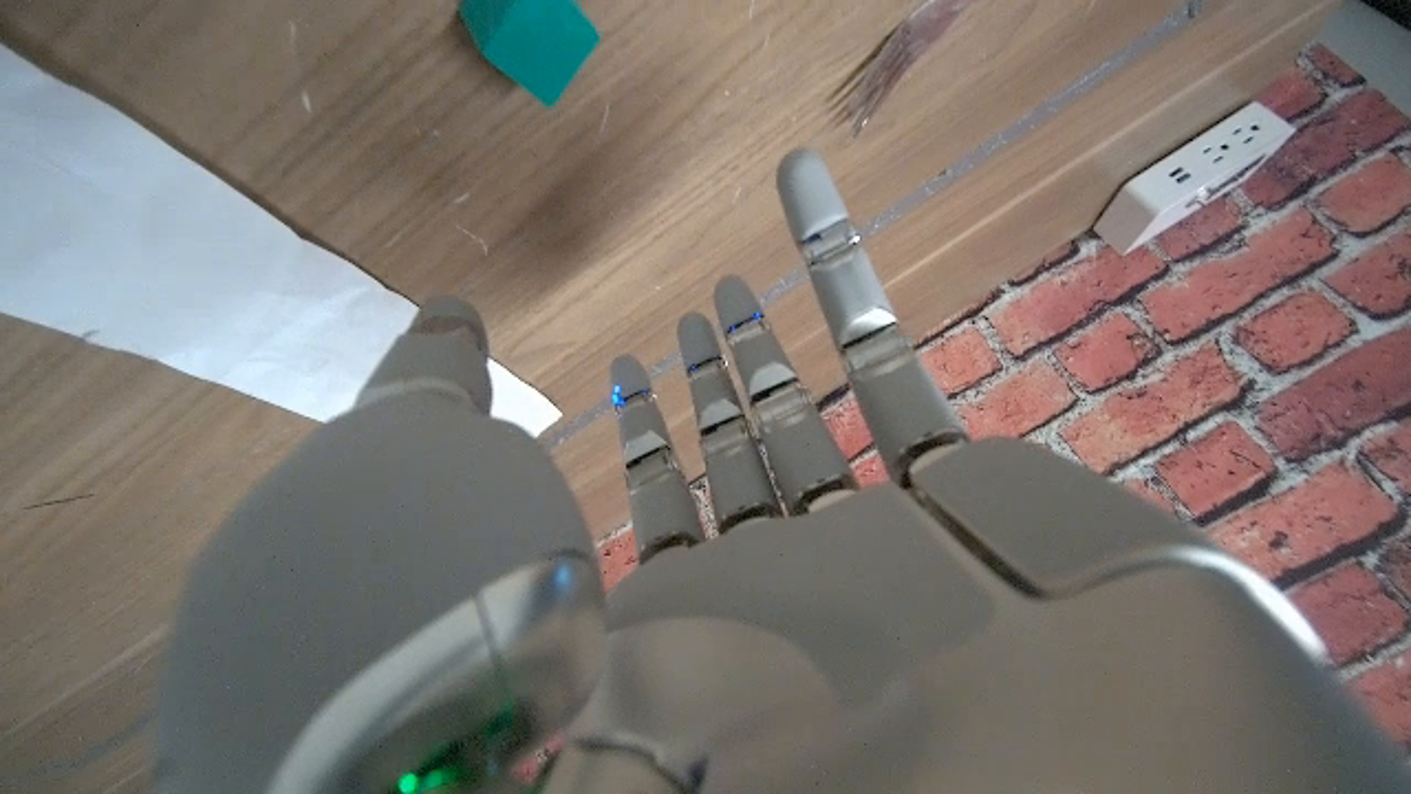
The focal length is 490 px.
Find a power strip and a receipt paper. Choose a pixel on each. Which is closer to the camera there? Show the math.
Power strip: at (1202, 164), depth: about 47.2 cm
Receipt paper: at (179, 243), depth: about 16.1 cm
Comparison: 16.1 < 47.2
Answer: receipt paper
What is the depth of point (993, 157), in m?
0.348
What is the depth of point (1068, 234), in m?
0.543
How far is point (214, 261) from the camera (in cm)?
17.0
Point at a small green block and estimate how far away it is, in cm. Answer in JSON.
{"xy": [530, 40], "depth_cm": 14.3}
